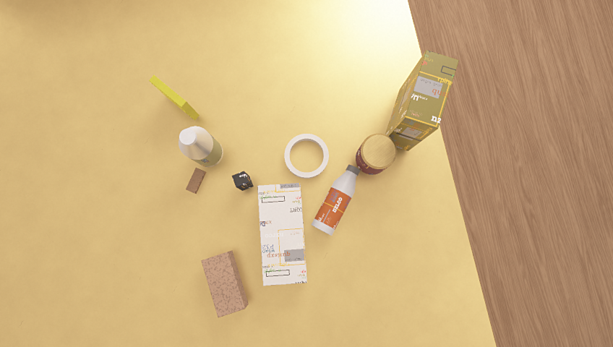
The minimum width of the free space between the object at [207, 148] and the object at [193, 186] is 9 mm.
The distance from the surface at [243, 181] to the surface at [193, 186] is 148 mm.
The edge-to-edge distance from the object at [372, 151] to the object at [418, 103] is 7 mm.
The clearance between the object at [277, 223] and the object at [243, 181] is 18 mm.
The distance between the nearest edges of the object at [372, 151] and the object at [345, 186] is 5 mm.
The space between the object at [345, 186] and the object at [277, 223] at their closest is 17 mm.
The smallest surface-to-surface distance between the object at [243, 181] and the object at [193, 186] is 74 mm.
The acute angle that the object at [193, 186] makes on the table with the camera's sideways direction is 66°.
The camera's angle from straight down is 7°.
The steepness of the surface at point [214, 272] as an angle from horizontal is 0°.
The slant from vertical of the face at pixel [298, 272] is 90°.
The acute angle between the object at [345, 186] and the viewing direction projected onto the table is 28°.
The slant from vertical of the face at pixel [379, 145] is 90°.
